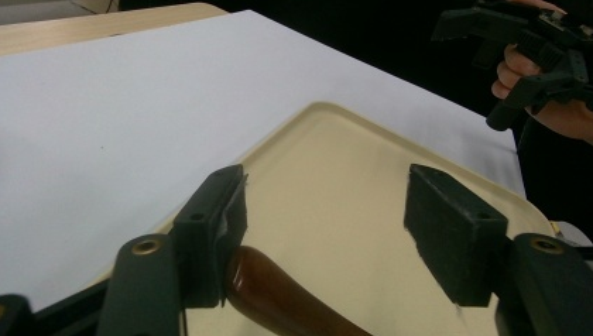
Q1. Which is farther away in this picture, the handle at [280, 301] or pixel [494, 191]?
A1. The farther one is pixel [494, 191].

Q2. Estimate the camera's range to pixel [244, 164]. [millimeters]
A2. I'd say 240 millimeters.

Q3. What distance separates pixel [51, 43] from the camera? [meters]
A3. About 0.340 meters from the camera.

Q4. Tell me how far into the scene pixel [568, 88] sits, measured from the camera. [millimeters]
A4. Estimated at 223 millimeters.

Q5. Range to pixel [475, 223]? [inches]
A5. Depth: 2.7 inches.

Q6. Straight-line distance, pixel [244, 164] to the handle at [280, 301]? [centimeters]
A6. I'd say 16.6 centimeters.

